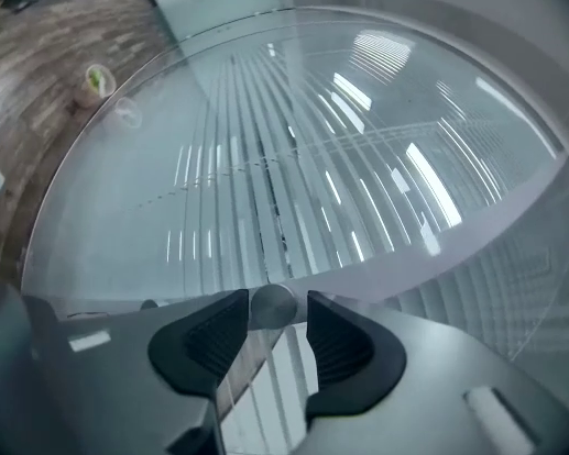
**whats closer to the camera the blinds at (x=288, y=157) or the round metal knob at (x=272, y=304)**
the round metal knob

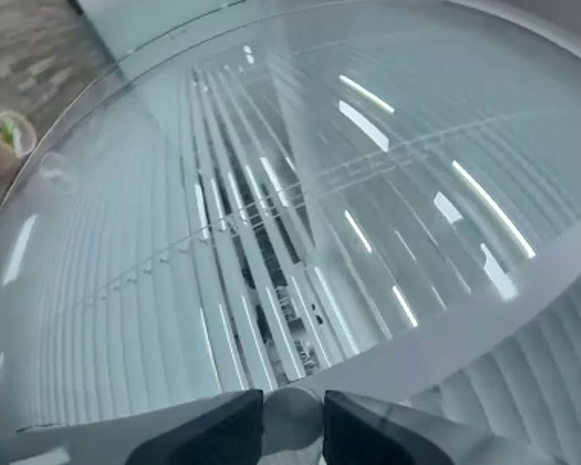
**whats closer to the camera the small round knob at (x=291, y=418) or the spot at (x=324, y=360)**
the small round knob at (x=291, y=418)

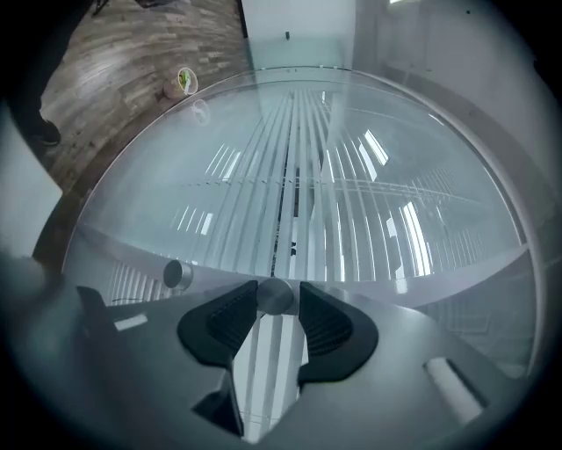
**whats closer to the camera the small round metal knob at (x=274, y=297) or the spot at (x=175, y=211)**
the small round metal knob at (x=274, y=297)

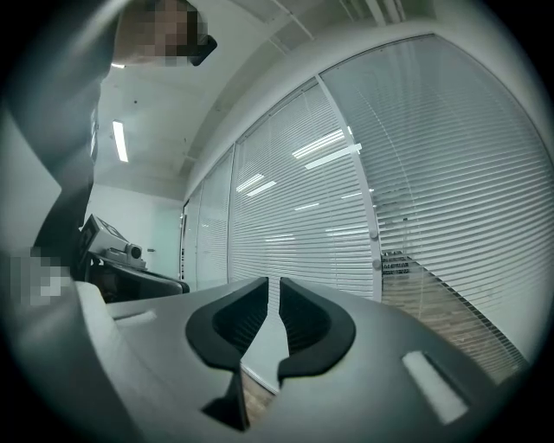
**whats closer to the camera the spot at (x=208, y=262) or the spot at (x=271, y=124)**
the spot at (x=271, y=124)

